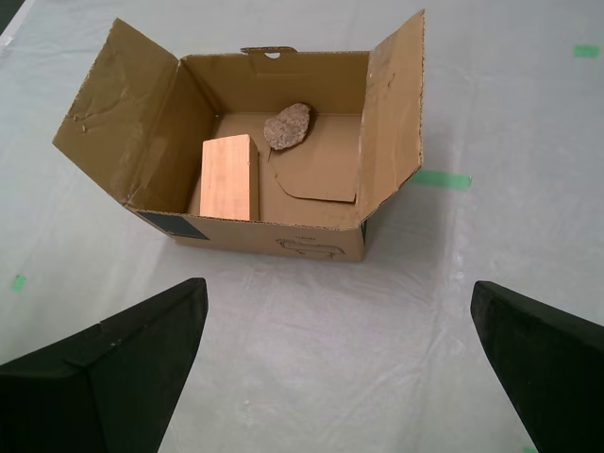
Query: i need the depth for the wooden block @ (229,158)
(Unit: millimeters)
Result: That's 423 millimeters.
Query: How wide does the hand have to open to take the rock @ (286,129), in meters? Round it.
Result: 0.06 meters
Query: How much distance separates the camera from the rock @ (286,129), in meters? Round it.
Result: About 0.45 meters from the camera.
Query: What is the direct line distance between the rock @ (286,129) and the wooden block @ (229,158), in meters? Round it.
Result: ~0.08 meters
